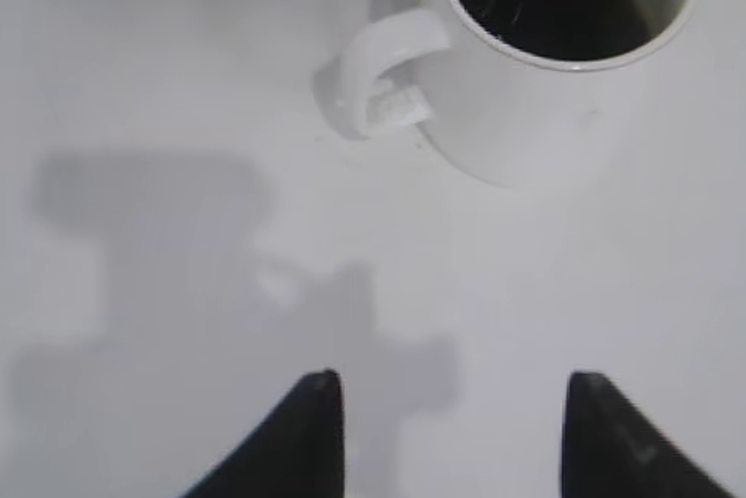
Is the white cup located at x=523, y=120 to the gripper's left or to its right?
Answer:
Right.
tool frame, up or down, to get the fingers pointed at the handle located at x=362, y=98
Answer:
Up.
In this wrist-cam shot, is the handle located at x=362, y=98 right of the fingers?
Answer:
No.
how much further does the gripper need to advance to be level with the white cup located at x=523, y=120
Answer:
About 14.0 cm.
